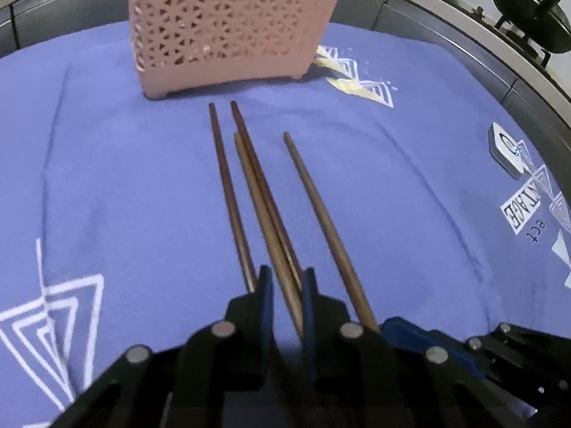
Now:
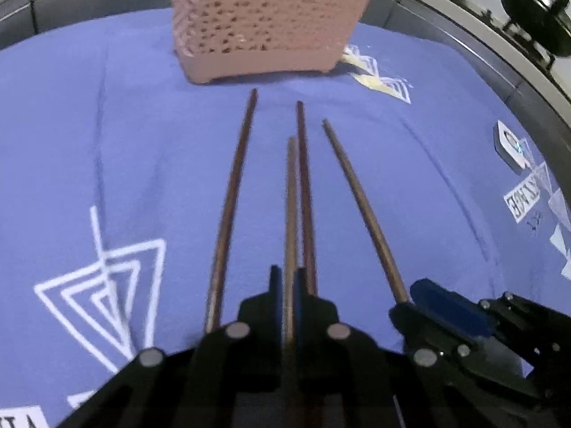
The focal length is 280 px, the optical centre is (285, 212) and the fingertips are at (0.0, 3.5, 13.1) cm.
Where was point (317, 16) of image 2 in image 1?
[280, 16]
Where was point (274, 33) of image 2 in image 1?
[233, 38]
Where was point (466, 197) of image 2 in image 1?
[456, 211]
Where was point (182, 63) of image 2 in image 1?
[140, 78]
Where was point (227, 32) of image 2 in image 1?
[179, 41]
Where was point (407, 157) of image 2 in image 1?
[386, 170]
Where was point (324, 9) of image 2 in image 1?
[287, 7]
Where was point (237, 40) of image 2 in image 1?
[190, 49]
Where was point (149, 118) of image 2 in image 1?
[100, 140]
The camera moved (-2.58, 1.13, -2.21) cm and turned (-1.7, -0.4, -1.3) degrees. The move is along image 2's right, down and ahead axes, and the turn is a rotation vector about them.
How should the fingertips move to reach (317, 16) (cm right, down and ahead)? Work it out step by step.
Same point in image 1: (280, 16)
Lens distortion: too large to triangulate
Depth by eye ≈ 18.9 cm
Right of the camera ≈ 2.6 cm
Down from the camera ≈ -16.3 cm
From the fingertips = (right, down, depth) − fingertips = (2.6, -16.3, 18.9) − (0.0, 3.5, 13.1) = (2.6, -19.8, 5.8) cm
Between the fingers? no
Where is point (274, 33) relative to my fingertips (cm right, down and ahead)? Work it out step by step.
Same point in image 1: (233, 38)
Lens distortion: too large to triangulate
Depth by eye ≈ 19.0 cm
Right of the camera ≈ -0.9 cm
Down from the camera ≈ -14.3 cm
From the fingertips = (right, down, depth) − fingertips = (-0.9, -14.3, 19.0) − (0.0, 3.5, 13.1) = (-0.9, -17.8, 5.9) cm
Between the fingers? no
